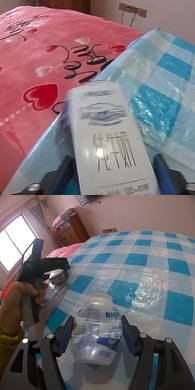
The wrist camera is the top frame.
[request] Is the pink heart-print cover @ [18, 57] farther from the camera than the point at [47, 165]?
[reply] Yes.
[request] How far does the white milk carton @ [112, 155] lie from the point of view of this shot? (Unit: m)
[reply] 0.096 m.
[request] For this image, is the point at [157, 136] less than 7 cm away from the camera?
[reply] No.
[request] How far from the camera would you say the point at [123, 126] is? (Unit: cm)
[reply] 11.2 cm.
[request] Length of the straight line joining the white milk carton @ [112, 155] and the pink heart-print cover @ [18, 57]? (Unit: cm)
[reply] 50.0 cm.
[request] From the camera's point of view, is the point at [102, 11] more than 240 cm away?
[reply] No.
